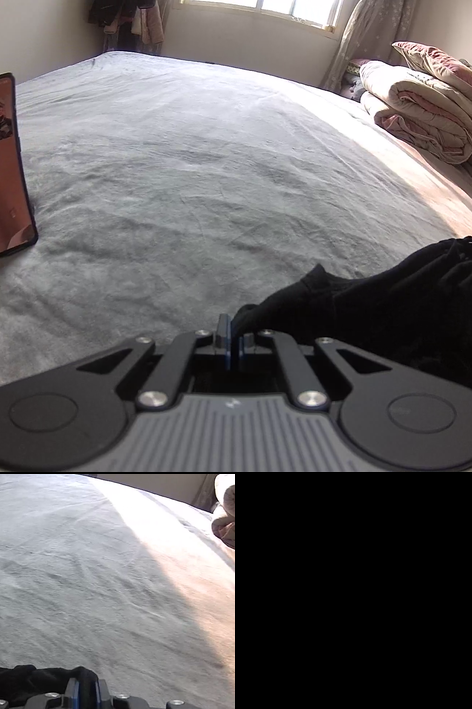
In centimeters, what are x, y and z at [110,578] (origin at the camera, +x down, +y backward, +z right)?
(-2.2, -41.2, -1.2)

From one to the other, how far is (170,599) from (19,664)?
0.869 feet

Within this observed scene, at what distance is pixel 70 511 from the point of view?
26.55 inches

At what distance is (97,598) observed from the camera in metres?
0.356

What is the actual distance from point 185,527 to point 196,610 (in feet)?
1.721

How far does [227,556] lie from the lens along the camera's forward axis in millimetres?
705

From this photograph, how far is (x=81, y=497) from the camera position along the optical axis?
86.3 cm

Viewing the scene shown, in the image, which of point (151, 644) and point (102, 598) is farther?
point (102, 598)

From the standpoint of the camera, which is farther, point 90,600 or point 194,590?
point 194,590

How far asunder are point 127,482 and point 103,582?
2.171 meters

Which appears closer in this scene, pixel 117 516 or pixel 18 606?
pixel 18 606

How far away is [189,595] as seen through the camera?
1.418 feet

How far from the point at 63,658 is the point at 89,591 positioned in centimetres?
13.5

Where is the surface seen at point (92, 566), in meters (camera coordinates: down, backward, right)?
(-0.044, -0.431, -0.043)

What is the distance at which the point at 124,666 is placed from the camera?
0.264m

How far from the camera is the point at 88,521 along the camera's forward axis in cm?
62.9

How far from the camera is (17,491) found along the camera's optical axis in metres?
0.799

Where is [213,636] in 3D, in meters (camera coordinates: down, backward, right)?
(0.063, -0.351, 0.146)

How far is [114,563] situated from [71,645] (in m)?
0.227

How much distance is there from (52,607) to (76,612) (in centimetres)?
3.2

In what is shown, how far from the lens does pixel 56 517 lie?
1.994ft

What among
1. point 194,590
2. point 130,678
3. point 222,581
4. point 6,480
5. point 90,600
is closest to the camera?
point 130,678

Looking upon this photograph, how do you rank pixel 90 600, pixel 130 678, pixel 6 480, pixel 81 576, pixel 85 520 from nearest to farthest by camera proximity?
1. pixel 130 678
2. pixel 90 600
3. pixel 81 576
4. pixel 85 520
5. pixel 6 480
